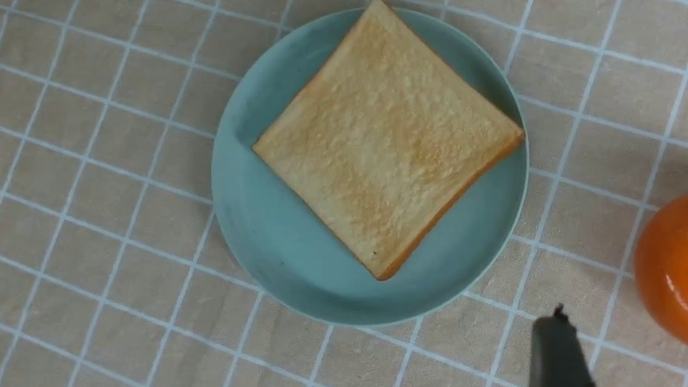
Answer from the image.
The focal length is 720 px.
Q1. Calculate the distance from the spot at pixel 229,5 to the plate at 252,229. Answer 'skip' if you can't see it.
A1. 14.9 cm

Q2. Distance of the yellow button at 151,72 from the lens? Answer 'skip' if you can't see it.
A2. skip

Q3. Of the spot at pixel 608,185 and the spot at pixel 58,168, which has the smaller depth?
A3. the spot at pixel 608,185

